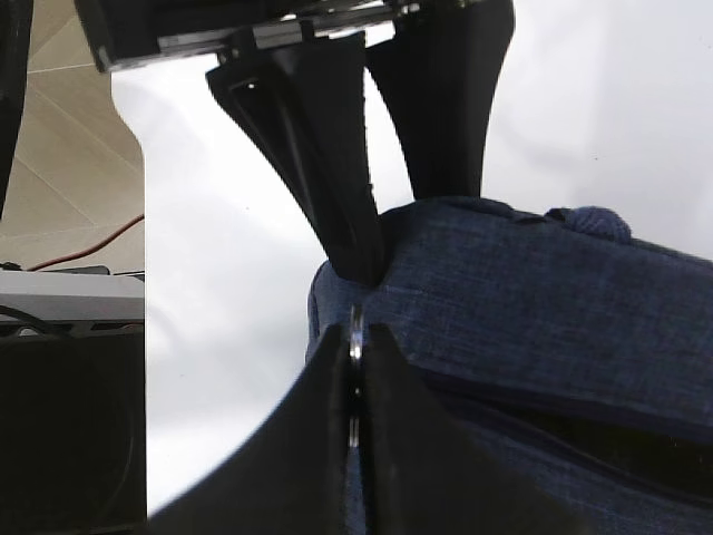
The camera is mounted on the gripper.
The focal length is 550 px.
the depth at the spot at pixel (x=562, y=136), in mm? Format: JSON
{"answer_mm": 418}
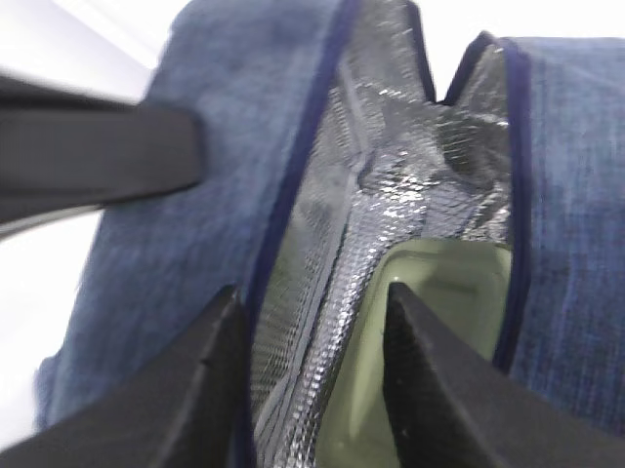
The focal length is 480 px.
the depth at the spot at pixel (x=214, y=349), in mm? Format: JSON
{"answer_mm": 89}
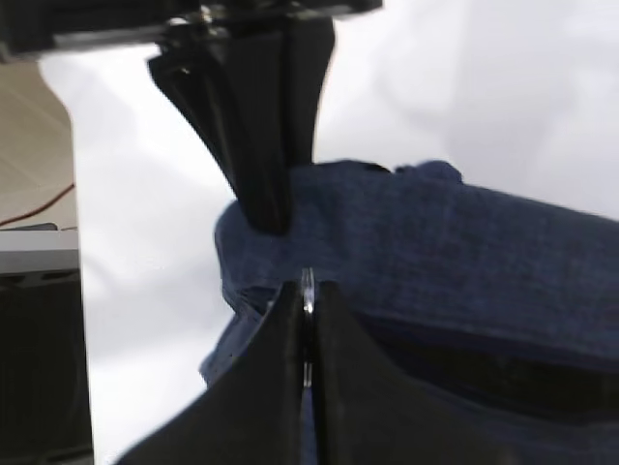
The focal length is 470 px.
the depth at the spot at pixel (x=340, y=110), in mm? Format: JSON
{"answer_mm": 416}
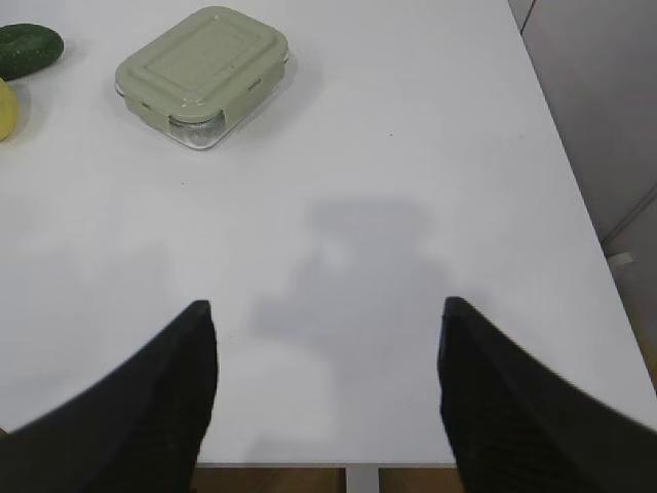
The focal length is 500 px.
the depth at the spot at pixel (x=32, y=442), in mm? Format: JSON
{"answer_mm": 66}
